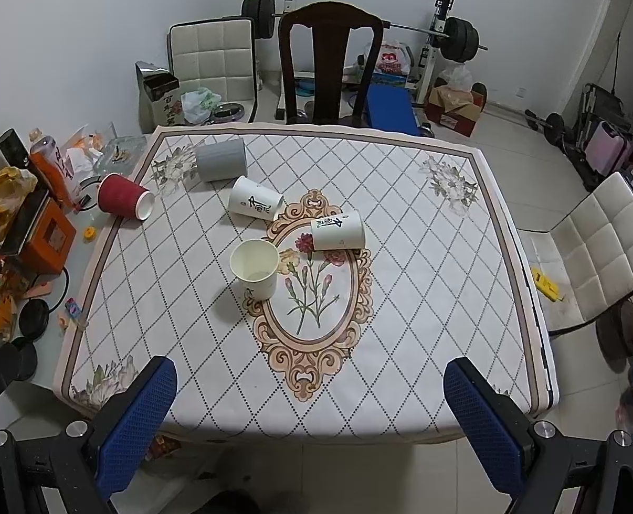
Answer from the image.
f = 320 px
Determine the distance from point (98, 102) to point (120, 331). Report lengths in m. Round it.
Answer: ~0.81 m
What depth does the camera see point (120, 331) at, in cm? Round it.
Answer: ~48 cm
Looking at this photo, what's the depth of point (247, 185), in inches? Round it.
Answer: ~23 in
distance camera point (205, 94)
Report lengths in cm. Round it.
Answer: ~126 cm
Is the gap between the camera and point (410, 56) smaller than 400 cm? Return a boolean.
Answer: true
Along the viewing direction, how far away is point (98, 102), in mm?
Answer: ~801 mm
